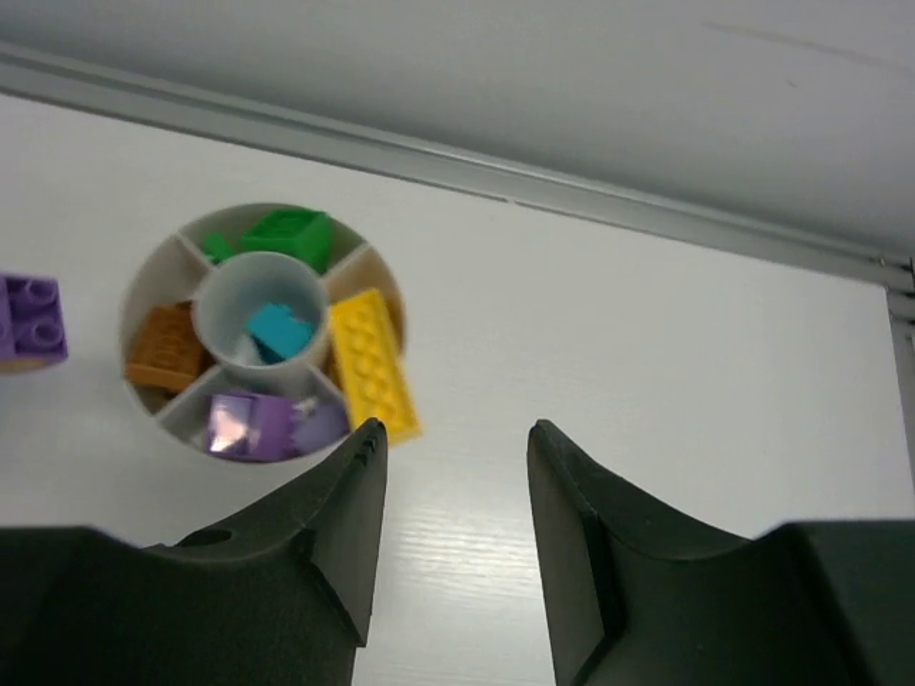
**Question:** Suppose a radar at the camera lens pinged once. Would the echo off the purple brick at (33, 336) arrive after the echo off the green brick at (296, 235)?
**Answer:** no

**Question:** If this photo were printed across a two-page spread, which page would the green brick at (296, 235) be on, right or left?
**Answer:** left

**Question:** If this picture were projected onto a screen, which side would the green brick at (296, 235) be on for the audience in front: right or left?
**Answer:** left

